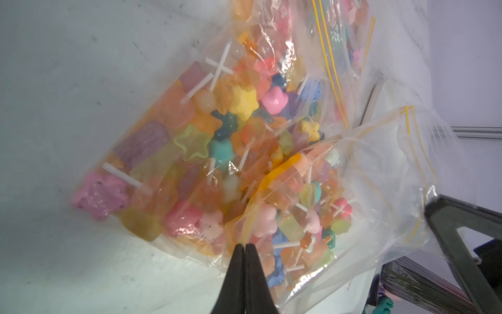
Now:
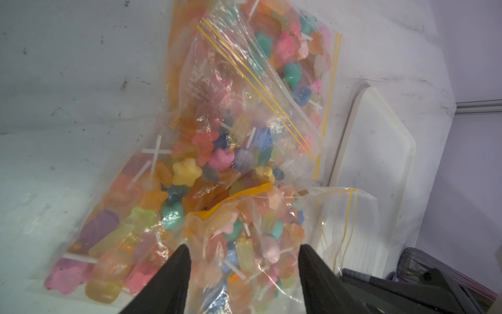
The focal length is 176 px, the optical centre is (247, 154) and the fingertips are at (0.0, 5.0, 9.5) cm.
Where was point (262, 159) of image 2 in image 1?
[309, 112]
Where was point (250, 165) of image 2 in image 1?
[298, 115]
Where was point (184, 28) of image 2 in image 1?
out of view
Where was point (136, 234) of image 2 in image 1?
[186, 161]
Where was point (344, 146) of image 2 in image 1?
[366, 119]
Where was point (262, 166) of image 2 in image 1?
[309, 119]
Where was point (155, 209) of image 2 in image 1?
[210, 134]
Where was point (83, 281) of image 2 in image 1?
[122, 205]
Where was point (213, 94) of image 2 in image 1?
[280, 20]
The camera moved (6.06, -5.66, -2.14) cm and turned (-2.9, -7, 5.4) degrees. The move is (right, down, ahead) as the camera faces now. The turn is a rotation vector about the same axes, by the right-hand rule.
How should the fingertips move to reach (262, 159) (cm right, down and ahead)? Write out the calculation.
Same point in image 1: (309, 112)
Lens distortion: small
Corrected for the turn = (309, 112) rotated by (2.9, 7, -5.4) degrees = (330, 93)
Parallax in x = 330 − 262 = 68 px
Pixels from centre = 330 − 247 = 83 px
Depth = (focal length × move right − pixels from centre × move ahead) / parallax = (176 × 6.06 − 83 × (-2.14)) / 68 = (1066.56 − (-177.62)) / 68 = 1244.18 / 68 = 18.3 cm
Right of the camera = (x − centre x) × depth / focal length = (262 − 247) × 18.3 / 176 = 1.6 cm
Down from the camera = (y − centre y) × depth / focal length = (159 − 154) × 18.3 / 176 = 0.5 cm
Offset = (right, down, depth) − fingertips = (1.6, 0.5, 18.3) − (0.0, 5.0, 9.5) = (1.6, -4.5, 8.8) cm
Between the fingers? no
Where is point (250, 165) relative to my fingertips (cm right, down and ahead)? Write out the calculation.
Same point in image 1: (298, 115)
Lens distortion: small
Corrected for the turn = (298, 115) rotated by (2.9, 7, -5.4) degrees = (319, 98)
Parallax in x = 319 − 250 = 69 px
Pixels from centre = 319 − 247 = 72 px
Depth = (focal length × move right − pixels from centre × move ahead) / parallax = (176 × 6.06 − 72 × (-2.14)) / 69 = (1066.56 − (-154.08)) / 69 = 1220.64 / 69 = 17.7 cm
Right of the camera = (x − centre x) × depth / focal length = (250 − 247) × 17.7 / 176 = 0.3 cm
Down from the camera = (y − centre y) × depth / focal length = (165 − 154) × 17.7 / 176 = 1.1 cm
Offset = (right, down, depth) − fingertips = (0.3, 1.1, 17.7) − (0.0, 5.0, 9.5) = (0.3, -3.9, 8.2) cm
Between the fingers? no
